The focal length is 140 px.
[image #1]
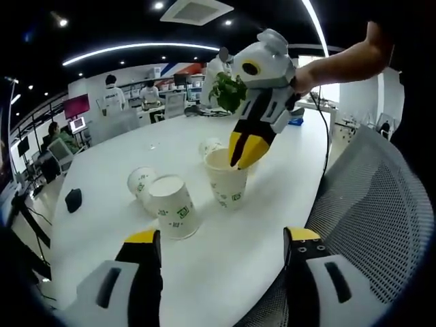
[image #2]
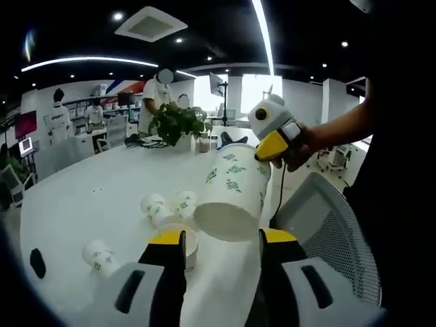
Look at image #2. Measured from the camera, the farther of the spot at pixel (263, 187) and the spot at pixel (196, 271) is the spot at pixel (196, 271).
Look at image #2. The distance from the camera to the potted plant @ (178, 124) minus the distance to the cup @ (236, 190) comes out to 67cm.
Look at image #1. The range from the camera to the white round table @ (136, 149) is 56cm.
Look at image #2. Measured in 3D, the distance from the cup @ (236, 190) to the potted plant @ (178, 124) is 75cm.
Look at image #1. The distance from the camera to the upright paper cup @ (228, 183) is 21cm.
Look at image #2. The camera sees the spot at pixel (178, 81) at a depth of 570cm.
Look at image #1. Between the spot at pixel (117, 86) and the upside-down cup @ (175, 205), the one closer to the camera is the upside-down cup @ (175, 205).
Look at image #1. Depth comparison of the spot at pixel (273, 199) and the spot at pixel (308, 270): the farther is the spot at pixel (273, 199).
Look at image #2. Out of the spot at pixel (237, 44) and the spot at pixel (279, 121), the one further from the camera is the spot at pixel (237, 44).
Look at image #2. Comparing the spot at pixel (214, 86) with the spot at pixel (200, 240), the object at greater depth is the spot at pixel (214, 86).
